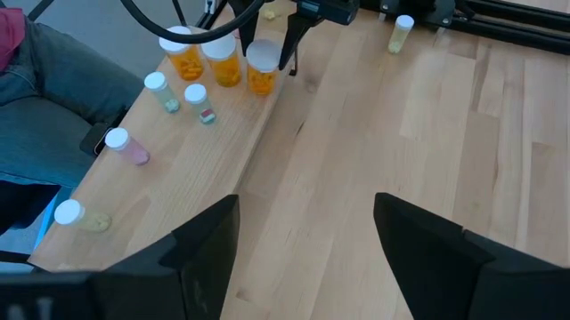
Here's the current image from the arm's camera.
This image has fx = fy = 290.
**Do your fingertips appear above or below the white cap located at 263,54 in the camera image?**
Below.

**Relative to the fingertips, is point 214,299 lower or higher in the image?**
Lower.

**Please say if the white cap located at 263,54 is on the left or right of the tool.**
Left.

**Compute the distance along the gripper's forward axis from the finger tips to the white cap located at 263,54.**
~286 millimetres.

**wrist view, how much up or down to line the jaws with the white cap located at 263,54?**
Up by 50 millimetres.

